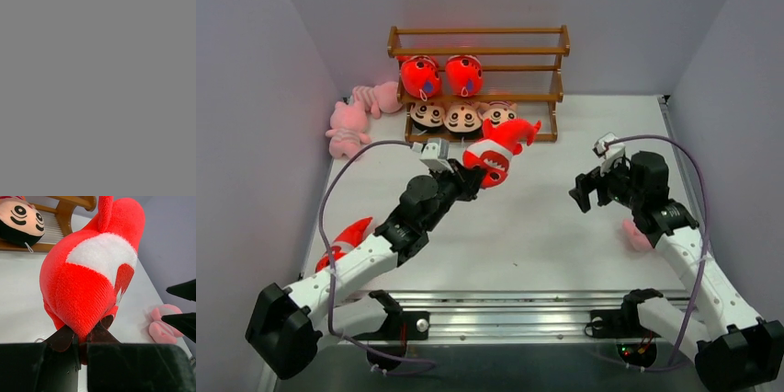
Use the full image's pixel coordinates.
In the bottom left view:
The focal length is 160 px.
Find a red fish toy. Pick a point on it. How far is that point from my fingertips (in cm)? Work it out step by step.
Where the fingertips would meet: at (86, 313), depth ≈ 14.9 cm
Red fish toy: at (91, 277), depth ≈ 10.0 cm
Ahead = object depth - fingertip depth = 10.0 - 14.9 = -4.9 cm
Right of the fingertips ≈ 0.5 cm
Down from the fingertips ≈ -2.8 cm
Distance = sqrt(ahead^2 + right^2 + down^2) = sqrt((-4.9)^2 + 0.5^2 + (-2.8)^2) = 5.7 cm
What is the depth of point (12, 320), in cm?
33.7
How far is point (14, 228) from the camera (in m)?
0.331
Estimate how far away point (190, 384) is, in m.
0.029
